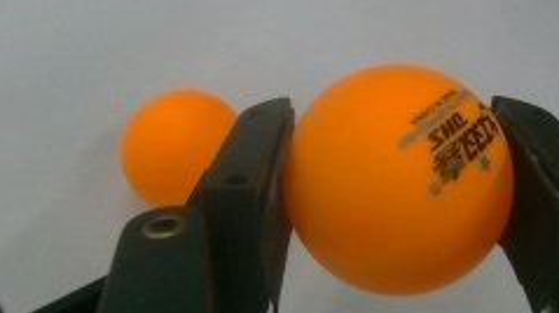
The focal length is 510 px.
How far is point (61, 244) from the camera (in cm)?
16.2
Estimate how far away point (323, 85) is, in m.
0.219
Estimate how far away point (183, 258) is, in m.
0.061
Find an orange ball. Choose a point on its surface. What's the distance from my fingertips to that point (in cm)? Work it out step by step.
Where the fingertips would meet: at (385, 141), depth ≈ 11.4 cm
Orange ball: at (398, 174), depth ≈ 6.5 cm
Forward = object depth − fingertip depth = 6.5 − 11.4 = -4.9 cm
Right of the fingertips ≈ -0.2 cm
Down from the fingertips ≈ 0.1 cm
Total distance = √(forward² + right² + down²) = √((-4.9)² + (-0.2)² + 0.1²) = 4.9 cm
